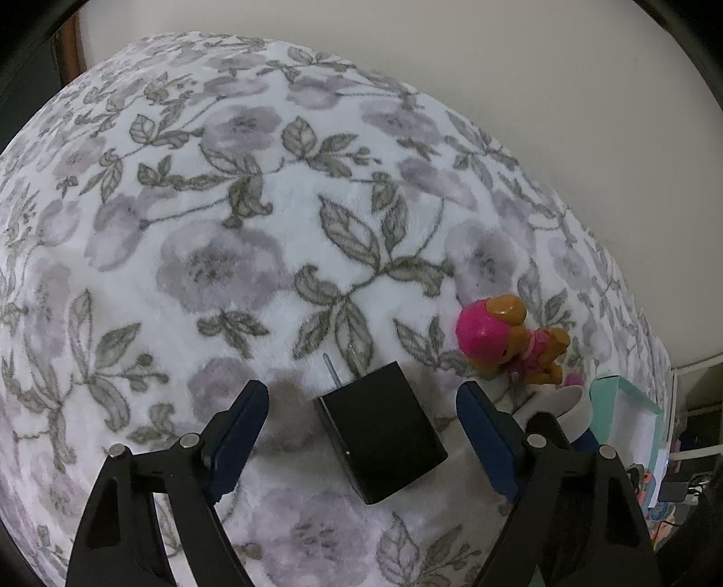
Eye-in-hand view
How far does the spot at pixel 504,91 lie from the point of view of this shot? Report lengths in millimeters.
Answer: 203 mm
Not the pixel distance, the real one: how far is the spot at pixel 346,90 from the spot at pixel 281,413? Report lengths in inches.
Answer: 10.8 in
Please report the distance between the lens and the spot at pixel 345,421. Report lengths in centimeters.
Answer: 10.2 cm
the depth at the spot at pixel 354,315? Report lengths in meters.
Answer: 0.144 m
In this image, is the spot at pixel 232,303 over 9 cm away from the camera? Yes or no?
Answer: Yes
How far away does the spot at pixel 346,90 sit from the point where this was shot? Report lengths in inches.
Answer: 8.0 in
